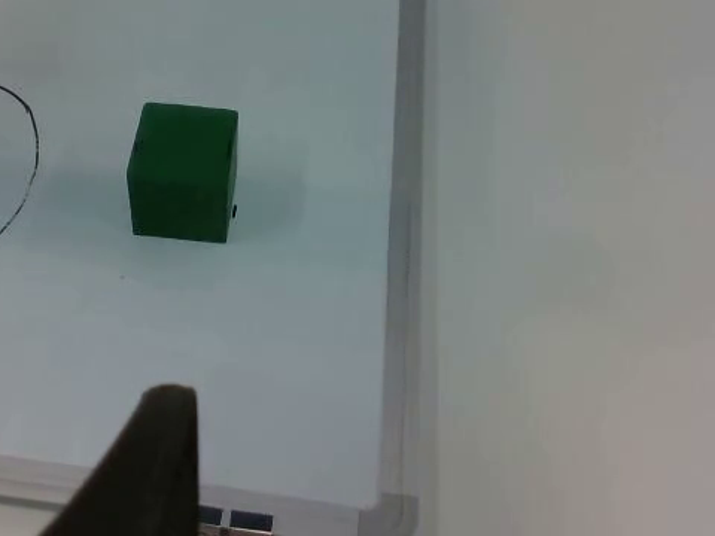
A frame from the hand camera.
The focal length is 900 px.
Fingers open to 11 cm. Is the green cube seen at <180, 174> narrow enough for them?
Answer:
Yes
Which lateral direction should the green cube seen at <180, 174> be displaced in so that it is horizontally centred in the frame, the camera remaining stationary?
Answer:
Right
